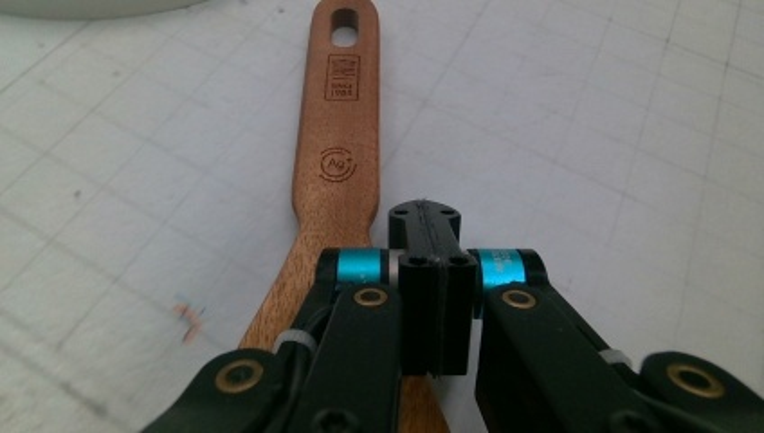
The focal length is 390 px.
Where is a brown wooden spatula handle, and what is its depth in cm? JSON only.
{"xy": [336, 183], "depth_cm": 11.4}
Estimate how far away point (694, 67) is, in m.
0.152
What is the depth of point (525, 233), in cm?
11.8
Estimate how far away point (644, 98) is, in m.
0.143
